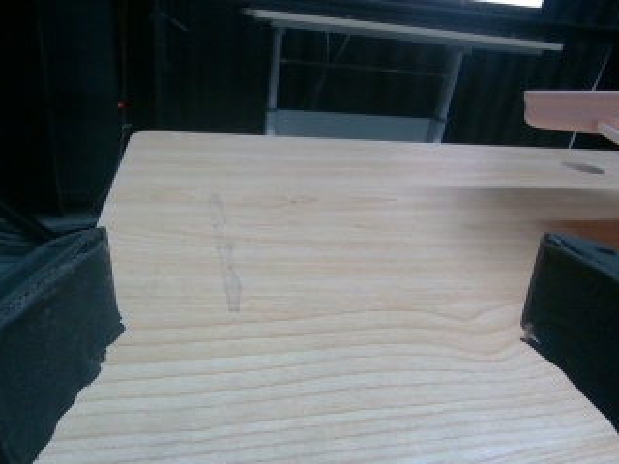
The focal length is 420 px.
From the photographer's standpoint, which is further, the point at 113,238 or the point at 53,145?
the point at 53,145

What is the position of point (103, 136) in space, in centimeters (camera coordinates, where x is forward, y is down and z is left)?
(130.2, -30.7, 66.1)

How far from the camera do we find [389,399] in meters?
0.181

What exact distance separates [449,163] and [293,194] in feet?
0.762

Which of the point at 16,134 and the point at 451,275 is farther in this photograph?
the point at 16,134

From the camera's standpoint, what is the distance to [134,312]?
0.684 feet

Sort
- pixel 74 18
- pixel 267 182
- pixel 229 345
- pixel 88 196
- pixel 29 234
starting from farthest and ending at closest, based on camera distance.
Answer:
1. pixel 88 196
2. pixel 74 18
3. pixel 29 234
4. pixel 267 182
5. pixel 229 345

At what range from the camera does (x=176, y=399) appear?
166 millimetres

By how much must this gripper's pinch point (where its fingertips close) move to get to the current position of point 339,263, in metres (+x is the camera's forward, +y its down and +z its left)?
(0.161, 0.013, -0.017)

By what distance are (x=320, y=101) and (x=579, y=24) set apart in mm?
856

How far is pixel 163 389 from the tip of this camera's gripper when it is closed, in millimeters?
101

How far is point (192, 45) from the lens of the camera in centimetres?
129.5

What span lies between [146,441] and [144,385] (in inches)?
1.05

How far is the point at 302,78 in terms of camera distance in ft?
4.645

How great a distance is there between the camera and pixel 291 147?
495mm

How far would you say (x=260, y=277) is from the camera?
0.822 ft

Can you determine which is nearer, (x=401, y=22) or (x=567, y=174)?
(x=567, y=174)

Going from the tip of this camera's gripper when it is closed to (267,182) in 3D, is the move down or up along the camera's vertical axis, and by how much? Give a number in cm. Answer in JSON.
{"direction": "up", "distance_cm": 5.3}

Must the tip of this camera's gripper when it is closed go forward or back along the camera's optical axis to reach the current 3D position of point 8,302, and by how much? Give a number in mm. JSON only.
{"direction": "back", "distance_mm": 55}

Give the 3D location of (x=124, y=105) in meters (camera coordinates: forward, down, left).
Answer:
(1.301, -0.405, 0.591)

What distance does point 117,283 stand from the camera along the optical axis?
0.229 m

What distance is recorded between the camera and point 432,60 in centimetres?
149.0

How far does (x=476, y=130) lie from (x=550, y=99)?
4.568ft

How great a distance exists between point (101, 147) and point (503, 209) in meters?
1.279

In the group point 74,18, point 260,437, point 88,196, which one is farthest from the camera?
point 88,196

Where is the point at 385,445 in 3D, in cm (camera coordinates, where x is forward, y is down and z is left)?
(16.1, 8.1, -2.9)

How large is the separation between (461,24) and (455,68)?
15.7 centimetres
